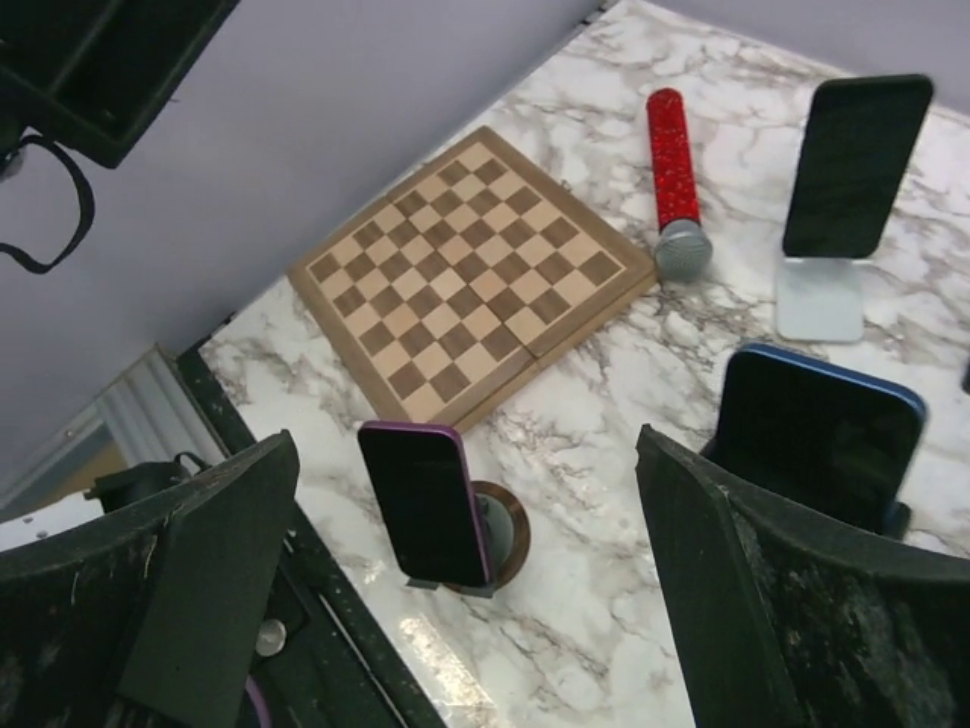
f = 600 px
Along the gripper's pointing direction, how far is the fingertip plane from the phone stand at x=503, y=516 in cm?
13.8 centimeters
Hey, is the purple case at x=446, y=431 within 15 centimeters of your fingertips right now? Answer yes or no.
no
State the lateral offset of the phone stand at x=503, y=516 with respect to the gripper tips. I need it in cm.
1.9 centimeters to the right
